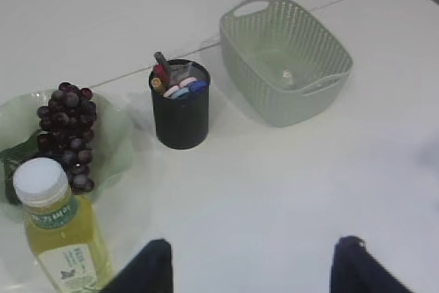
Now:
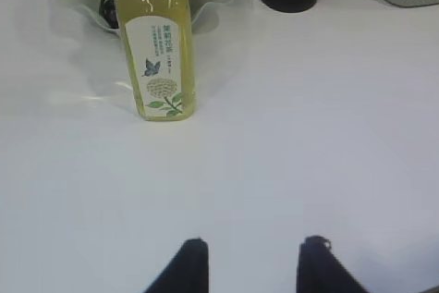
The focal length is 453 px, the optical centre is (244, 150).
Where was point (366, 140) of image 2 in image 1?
[266, 279]
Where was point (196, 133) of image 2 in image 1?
out of view
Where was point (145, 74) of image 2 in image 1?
[62, 278]
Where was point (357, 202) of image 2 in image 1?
out of view
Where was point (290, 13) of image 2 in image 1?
[186, 149]
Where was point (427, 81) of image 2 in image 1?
[309, 205]
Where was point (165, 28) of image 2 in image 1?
[76, 250]
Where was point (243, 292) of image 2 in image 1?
out of view
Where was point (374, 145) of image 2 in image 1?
[273, 284]
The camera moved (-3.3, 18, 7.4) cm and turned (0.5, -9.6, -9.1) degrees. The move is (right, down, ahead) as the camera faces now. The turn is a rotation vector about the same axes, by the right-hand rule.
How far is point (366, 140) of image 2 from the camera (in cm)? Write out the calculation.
Same point in image 1: (266, 279)
Lens distortion: small
Corrected for the turn = (266, 279) rotated by (-0.5, 9.6, 9.1) degrees = (322, 294)
Disparity in y = 294 - 140 = 154 px
Pixels from centre = 294 - 150 = 144 px
Depth = (focal length · move down - pixels from centre · move ahead) / disparity = (453 · 18 - 144 · 7.4) / 154 = (8154 - 1065.6) / 154 = 7088.4 / 154 = 46.0 cm
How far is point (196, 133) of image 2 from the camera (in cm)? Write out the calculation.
Same point in image 1: out of view, so can't triangulate
Depth ≈ 46.2 cm
